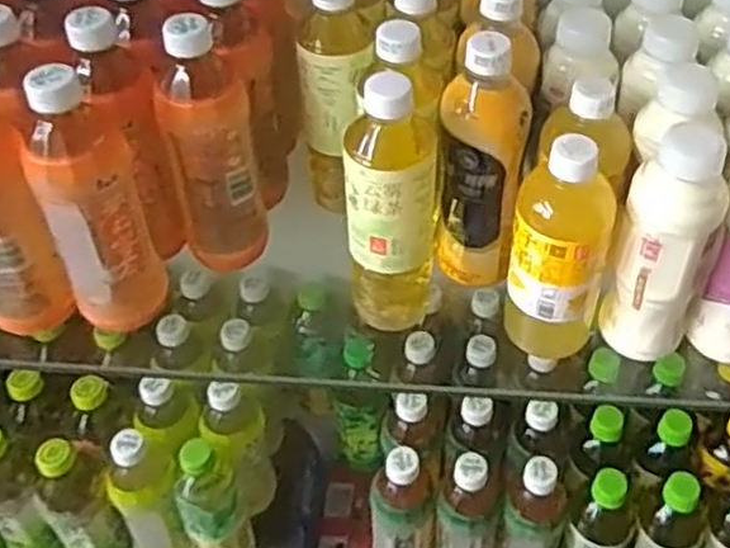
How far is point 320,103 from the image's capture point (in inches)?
25.39

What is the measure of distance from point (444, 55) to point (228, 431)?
0.475 meters

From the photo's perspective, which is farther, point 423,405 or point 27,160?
point 423,405

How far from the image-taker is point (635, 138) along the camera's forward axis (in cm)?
57.1

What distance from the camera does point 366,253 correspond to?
1.929 feet

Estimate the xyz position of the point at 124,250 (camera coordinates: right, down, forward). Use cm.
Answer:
(-16.6, -2.1, 61.1)

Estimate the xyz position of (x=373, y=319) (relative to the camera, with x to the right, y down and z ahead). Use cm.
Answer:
(0.9, 3.1, 66.6)

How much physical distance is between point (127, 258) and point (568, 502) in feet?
1.642

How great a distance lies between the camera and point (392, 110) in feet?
1.675

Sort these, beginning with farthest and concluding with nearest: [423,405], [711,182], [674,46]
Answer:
[423,405], [674,46], [711,182]

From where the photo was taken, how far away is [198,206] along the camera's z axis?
2.131ft

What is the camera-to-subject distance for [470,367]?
0.902 m

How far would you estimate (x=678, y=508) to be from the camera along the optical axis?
0.793m

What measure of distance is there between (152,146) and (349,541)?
0.750 meters

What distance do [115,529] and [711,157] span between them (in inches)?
28.76

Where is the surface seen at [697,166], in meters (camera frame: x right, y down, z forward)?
(0.207, -0.067, 0.492)

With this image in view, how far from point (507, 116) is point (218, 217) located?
9.44 inches

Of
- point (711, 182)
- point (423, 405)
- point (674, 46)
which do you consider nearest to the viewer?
point (711, 182)

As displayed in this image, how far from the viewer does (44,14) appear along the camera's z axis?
63.1 centimetres

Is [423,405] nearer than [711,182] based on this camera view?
No

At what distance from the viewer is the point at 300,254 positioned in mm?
965

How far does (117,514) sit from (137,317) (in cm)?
34.8
